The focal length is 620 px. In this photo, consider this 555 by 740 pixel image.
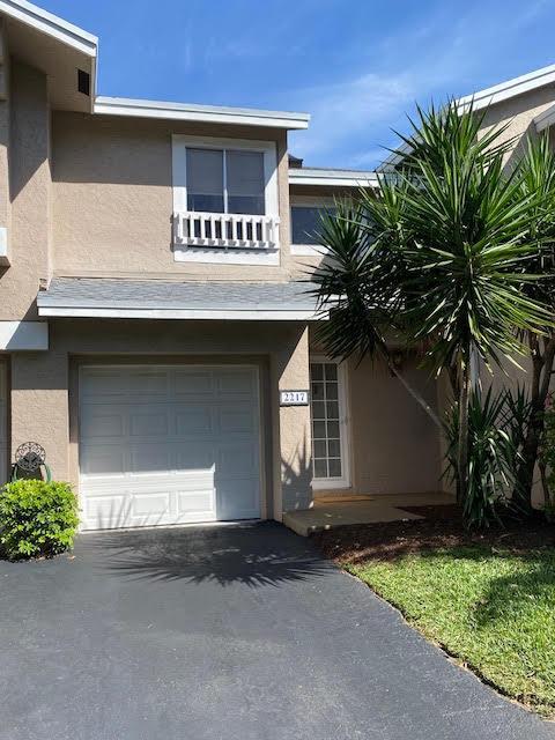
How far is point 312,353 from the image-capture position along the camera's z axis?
11.9 m

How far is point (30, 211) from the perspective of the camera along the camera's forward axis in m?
8.80

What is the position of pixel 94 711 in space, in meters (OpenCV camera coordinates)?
(-1.17, 2.18, 3.98)

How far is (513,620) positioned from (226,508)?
5.62 meters

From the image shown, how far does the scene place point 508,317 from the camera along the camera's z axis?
6.63 metres

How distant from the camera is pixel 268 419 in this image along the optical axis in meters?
10.1

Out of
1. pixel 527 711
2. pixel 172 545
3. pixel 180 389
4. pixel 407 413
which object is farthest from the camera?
pixel 407 413

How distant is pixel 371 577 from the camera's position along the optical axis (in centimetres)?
636

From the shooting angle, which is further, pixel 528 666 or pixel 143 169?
pixel 143 169

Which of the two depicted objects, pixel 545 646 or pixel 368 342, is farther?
pixel 368 342

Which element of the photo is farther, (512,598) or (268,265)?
(268,265)

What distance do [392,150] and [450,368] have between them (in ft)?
9.59

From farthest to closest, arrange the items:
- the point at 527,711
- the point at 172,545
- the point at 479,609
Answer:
the point at 172,545 → the point at 479,609 → the point at 527,711

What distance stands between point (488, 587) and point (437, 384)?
23.1 ft

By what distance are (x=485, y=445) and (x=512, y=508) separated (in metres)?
1.07

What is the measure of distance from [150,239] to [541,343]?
603 centimetres

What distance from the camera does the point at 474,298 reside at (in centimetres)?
656

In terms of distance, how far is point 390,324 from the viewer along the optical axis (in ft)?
26.8

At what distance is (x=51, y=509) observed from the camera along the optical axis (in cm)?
777

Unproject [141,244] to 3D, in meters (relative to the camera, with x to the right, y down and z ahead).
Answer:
(-2.10, -1.94, 9.66)

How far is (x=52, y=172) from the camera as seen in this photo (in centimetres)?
934

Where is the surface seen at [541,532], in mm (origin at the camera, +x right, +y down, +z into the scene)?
(3184, 1958, 7520)

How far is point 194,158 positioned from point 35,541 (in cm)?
621
